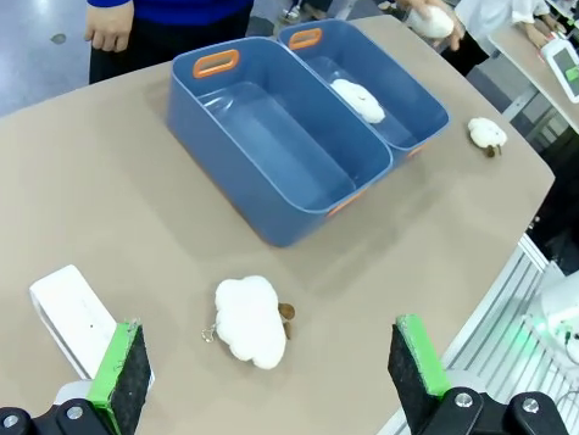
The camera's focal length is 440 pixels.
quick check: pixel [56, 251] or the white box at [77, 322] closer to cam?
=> The white box at [77, 322] is nearer the lens.
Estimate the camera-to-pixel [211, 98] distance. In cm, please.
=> Maybe 63.1cm.
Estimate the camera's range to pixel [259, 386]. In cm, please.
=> 44.4cm from the camera.
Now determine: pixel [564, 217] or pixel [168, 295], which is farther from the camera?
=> Pixel [564, 217], it's more distant.
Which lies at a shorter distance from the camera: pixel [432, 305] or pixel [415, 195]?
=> Pixel [432, 305] is nearer the lens.
